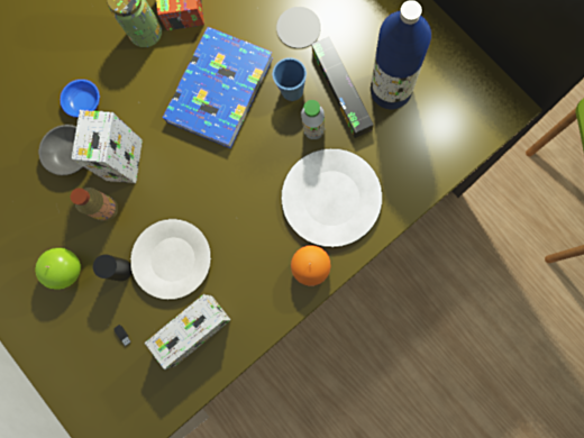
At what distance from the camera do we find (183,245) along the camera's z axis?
3.760ft

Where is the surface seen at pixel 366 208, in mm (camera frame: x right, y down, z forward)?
(149, -22, 1125)

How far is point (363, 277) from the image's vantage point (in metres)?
1.946

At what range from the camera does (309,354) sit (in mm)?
1915

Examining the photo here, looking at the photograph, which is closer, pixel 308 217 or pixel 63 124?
pixel 308 217

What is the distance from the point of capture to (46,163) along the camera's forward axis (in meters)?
1.175

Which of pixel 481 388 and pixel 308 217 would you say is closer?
pixel 308 217

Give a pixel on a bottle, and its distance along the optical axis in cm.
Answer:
[313,119], 106.9 cm

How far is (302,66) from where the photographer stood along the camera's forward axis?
111.2cm

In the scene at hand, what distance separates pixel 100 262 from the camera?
42.14 inches

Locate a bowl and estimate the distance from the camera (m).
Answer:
(58, 151), 1.199 m

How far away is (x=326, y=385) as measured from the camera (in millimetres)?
1894

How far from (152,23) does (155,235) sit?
1.414 feet

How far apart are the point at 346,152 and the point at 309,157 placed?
7.5cm

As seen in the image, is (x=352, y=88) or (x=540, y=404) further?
(x=540, y=404)

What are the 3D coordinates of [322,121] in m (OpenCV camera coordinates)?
(0.060, -0.188, 1.096)

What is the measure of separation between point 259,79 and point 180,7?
214mm

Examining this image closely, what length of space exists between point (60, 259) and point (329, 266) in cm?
50.6

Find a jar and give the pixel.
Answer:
(134, 15)

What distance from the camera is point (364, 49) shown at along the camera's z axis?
119.4 cm
